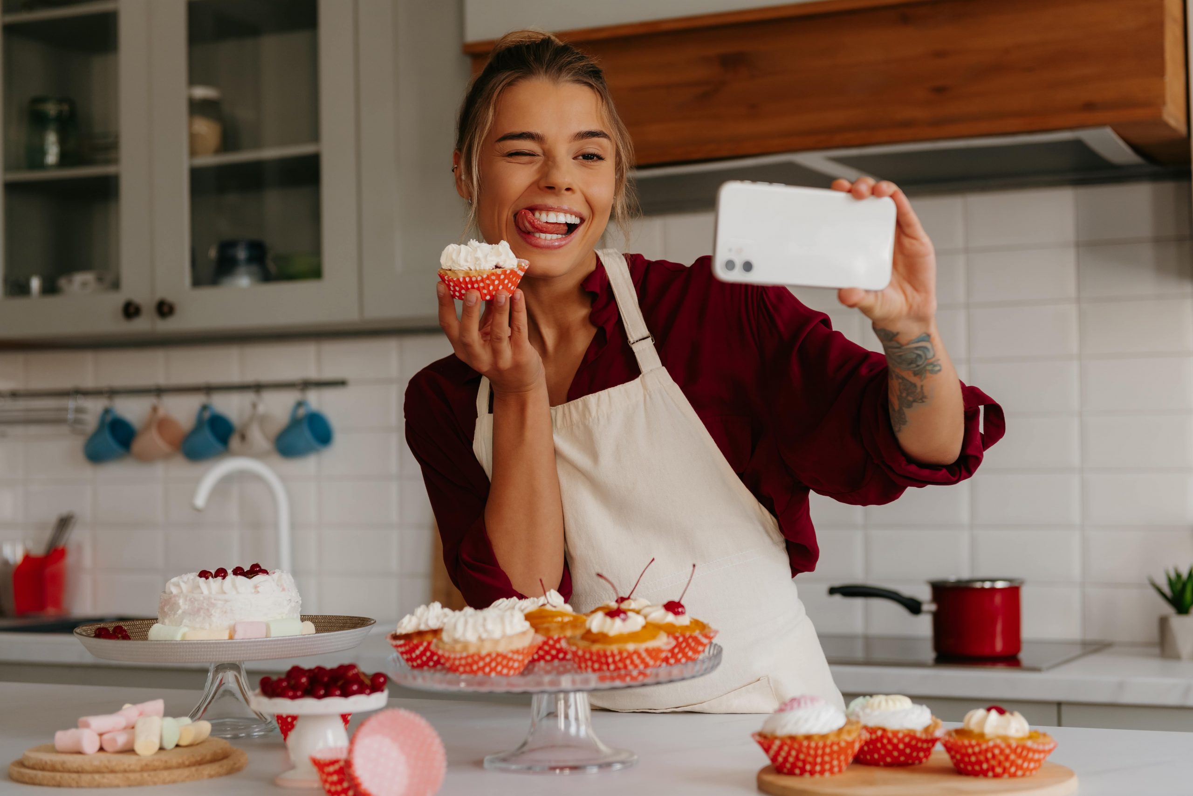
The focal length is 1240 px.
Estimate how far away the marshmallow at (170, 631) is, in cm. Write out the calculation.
Edge pixels: (148, 632), (187, 631)
Real size ≈ 3.8 cm
Apparent size = √((187 - 148)² + (632 - 631)²) = 39 px
Depth = focal length × real size / apparent size = 1240 × 3.8 / 39 = 120.8 cm
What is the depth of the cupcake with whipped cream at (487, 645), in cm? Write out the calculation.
Edge pixels: (435, 639), (541, 642)
Real size ≈ 8.1 cm
Apparent size = √((541 - 435)² + (642 - 639)²) = 106 px
Depth = focal length × real size / apparent size = 1240 × 8.1 / 106 = 94.8 cm
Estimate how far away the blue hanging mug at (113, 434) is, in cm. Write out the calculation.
Edge pixels: (118, 413), (91, 462)
Real size ≈ 13.4 cm
Apparent size = √((118 - 91)² + (462 - 413)²) = 56 px
Depth = focal length × real size / apparent size = 1240 × 13.4 / 56 = 296.7 cm
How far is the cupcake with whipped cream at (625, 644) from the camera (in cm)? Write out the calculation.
Edge pixels: (567, 639), (671, 642)
Real size ≈ 7.9 cm
Apparent size = √((671 - 567)² + (642 - 639)²) = 104 px
Depth = focal length × real size / apparent size = 1240 × 7.9 / 104 = 94.2 cm
